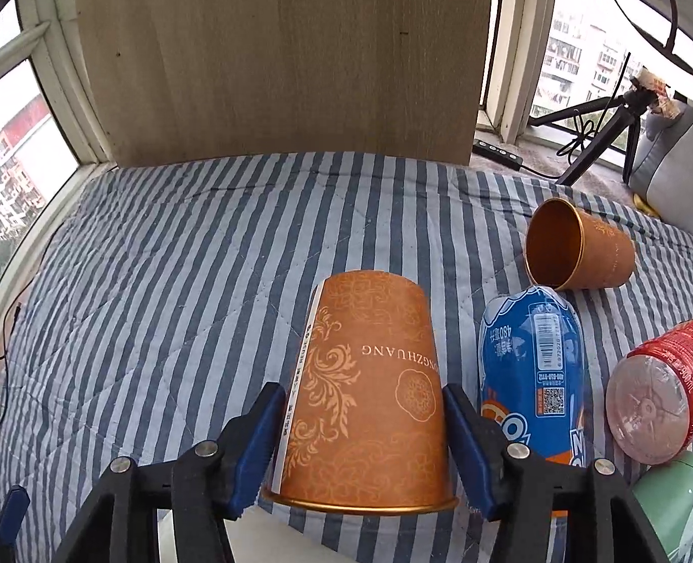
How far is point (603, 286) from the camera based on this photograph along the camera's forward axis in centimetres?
18.6

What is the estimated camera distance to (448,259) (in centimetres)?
23.3

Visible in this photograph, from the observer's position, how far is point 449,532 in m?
0.13

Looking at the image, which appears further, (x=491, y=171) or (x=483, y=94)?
(x=483, y=94)

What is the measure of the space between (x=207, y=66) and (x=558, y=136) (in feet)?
1.57

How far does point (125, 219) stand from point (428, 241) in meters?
0.34

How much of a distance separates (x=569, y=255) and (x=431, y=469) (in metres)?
0.22

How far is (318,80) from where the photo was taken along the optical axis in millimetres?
282

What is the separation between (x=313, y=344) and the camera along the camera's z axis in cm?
9.8

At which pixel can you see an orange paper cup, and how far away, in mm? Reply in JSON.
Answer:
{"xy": [365, 392], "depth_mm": 82}

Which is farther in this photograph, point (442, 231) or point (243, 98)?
point (243, 98)

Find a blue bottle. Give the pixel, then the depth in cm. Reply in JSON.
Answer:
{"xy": [532, 366], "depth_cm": 12.5}

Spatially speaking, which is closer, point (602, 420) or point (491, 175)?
point (602, 420)

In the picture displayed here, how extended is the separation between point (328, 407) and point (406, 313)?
41 millimetres

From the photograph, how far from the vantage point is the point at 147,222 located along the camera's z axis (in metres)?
0.29

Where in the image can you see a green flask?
[683, 503]

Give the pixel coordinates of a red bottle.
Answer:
(668, 392)

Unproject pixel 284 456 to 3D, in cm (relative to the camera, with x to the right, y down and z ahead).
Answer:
(-1.8, 4.9, 7.7)

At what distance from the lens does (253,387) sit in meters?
0.19

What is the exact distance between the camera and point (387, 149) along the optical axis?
330 millimetres

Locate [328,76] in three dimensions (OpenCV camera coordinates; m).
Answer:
(-0.021, -0.217, 0.277)
